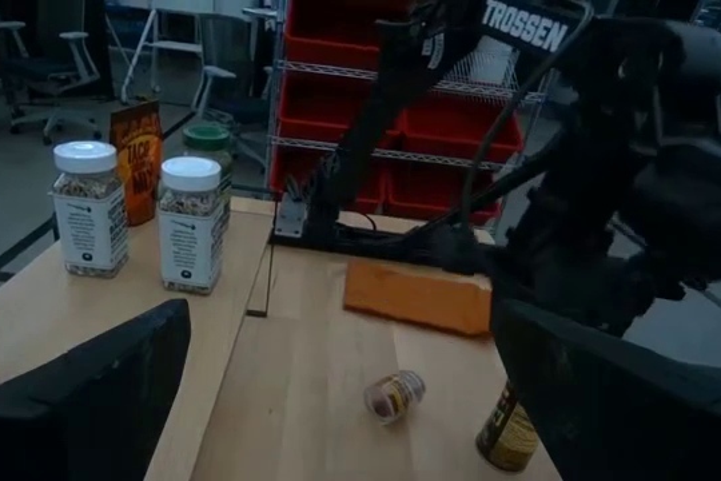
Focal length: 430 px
The vertical component of the green-lidded jar at pixel (206, 138)'s offset from the gripper axis, in the wrist image, is 1.1 centimetres up.
The along-axis distance from the fingertips to the green-lidded jar at pixel (206, 138) works out to 30.9 centimetres.
The along-axis distance from the fingertips to the small jar at pixel (87, 191) works out to 22.5 centimetres.
